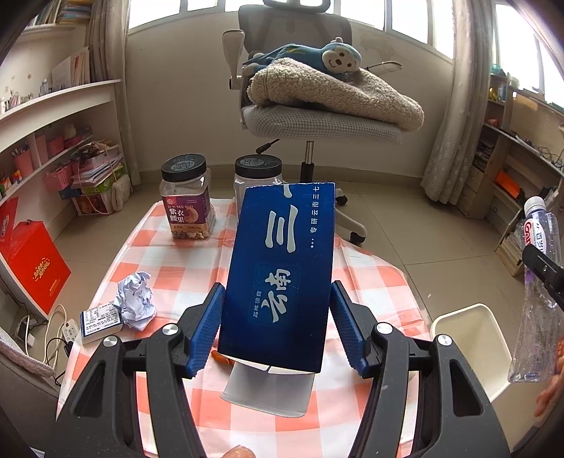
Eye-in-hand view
Depth check: which is nearer the camera, the crumpled paper ball or the dark blue carton? It looks like the dark blue carton is nearer.
The dark blue carton width? 55 mm
How far does the camera sit from the checked tablecloth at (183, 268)? Around 390 mm.
Pick the farther one: the small printed box or the office chair. The office chair is deeper.
